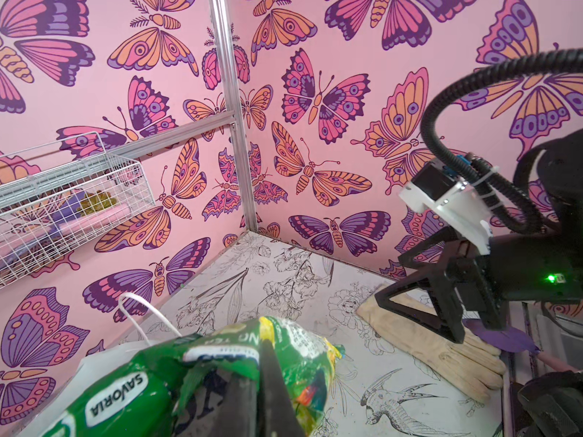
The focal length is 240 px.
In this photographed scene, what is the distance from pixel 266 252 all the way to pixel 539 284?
0.665 meters

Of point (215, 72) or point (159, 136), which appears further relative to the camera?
point (215, 72)

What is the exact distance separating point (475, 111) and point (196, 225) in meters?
0.720

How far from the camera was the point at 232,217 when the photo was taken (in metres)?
0.891

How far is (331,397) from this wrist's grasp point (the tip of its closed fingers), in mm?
468

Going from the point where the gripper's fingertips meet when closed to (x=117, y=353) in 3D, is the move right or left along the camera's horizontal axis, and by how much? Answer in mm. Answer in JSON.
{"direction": "left", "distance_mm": 192}

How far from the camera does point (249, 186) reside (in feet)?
2.948

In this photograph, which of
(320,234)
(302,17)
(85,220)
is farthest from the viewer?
(320,234)

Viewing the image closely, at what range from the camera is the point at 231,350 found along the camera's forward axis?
0.252 ft

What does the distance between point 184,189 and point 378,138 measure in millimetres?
536

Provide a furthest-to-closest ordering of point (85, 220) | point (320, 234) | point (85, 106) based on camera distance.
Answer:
1. point (320, 234)
2. point (85, 106)
3. point (85, 220)

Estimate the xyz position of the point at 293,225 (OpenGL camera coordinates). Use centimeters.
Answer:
(0.1, -2.4, -88.6)

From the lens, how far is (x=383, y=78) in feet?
1.804

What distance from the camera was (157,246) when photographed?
2.116 ft

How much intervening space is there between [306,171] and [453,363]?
20.80 inches

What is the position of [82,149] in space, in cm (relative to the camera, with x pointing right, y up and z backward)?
(-44.0, 13.6, -45.9)

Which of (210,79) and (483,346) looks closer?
(483,346)

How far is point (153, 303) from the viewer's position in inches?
26.13

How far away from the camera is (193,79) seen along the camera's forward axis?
64.7 cm

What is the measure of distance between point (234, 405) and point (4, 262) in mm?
430

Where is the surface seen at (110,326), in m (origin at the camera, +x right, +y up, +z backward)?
(-0.452, -0.254, -0.561)

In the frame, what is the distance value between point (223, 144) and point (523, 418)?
85.7 centimetres

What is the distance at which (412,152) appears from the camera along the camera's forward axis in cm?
59.0

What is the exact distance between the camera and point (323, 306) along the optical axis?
64.2cm

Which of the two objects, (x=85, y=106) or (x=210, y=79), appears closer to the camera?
(x=85, y=106)

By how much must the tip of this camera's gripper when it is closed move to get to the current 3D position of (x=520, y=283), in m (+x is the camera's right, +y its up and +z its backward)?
(0.210, -0.004, -0.149)

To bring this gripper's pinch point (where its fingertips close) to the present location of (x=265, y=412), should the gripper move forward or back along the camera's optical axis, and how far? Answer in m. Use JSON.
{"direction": "back", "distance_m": 0.034}
